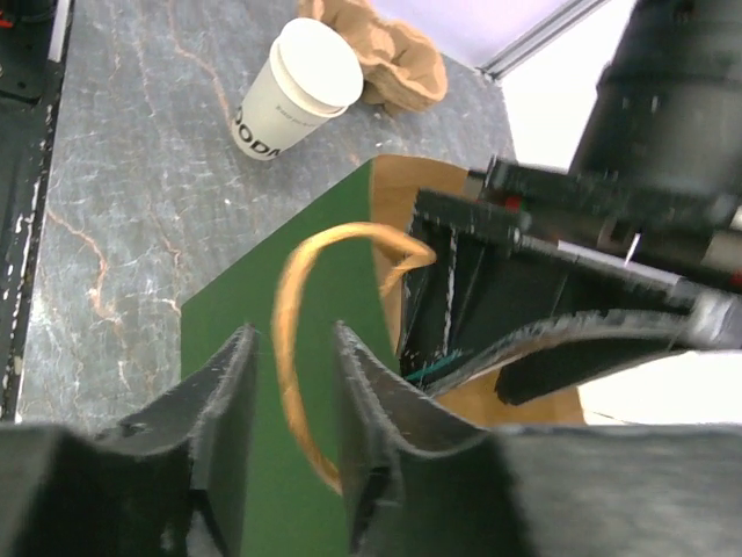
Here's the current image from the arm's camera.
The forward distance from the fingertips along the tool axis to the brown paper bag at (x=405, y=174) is 4 in.
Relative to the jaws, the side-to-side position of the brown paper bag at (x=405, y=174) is 2 in right.
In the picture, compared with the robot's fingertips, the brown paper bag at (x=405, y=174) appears higher.
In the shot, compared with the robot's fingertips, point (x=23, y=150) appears higher.
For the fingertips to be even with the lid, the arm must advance 14 in.
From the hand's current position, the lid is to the right.
